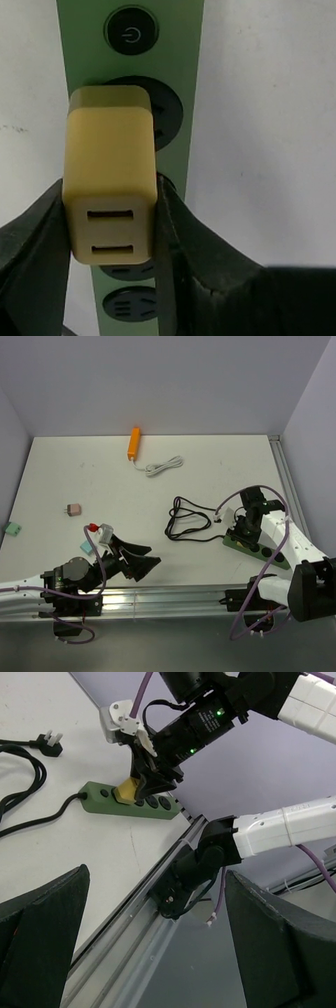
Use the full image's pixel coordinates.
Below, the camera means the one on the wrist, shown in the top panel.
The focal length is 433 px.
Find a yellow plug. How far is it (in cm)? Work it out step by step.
Position in the image: (109, 173)
Opposite edges: (64, 176), (155, 176)
Size in pixels = 155 - 64 = 91 px
Real size ~ 2.7 cm
Depth = focal length * real size / size in pixels = 433 * 2.7 / 91 = 12.8 cm
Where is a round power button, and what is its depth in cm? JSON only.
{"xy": [130, 31], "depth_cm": 13.4}
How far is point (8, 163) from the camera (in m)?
0.21
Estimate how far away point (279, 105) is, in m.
0.19
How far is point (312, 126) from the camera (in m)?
0.20
